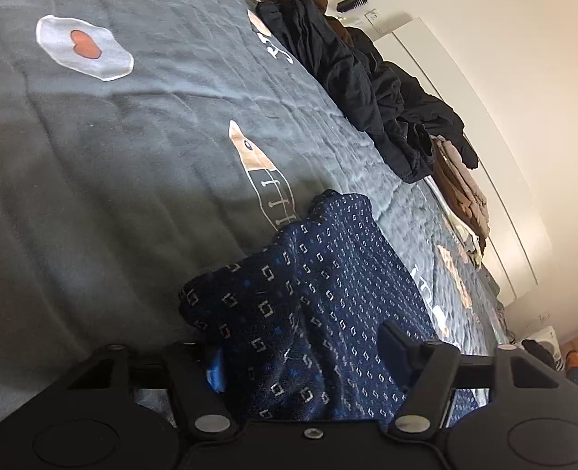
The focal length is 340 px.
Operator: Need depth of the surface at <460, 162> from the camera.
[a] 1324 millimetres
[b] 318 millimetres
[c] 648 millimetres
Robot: [a]
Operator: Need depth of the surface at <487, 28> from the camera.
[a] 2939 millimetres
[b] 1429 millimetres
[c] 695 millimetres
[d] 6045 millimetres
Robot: [b]
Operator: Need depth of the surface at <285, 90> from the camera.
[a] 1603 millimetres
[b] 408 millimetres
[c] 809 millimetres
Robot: [b]
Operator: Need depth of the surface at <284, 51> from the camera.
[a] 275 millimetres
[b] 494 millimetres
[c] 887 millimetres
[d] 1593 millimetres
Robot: [b]
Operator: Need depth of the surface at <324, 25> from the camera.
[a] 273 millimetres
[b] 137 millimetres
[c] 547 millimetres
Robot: [c]
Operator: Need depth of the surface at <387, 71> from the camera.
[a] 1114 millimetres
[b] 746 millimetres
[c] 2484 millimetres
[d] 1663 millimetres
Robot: [b]
